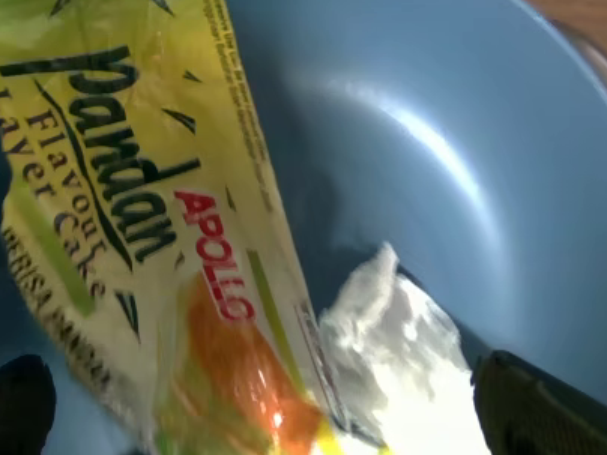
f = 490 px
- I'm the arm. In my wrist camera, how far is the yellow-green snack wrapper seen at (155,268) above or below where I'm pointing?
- Up: 2.5 centimetres.
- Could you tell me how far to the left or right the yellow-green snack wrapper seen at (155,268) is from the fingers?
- Left: 1.8 centimetres.
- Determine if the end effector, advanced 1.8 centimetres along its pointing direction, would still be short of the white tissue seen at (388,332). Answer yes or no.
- Yes.
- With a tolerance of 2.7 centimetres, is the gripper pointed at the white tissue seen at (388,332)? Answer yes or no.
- No.
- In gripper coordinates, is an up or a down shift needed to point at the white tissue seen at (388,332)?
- Down.
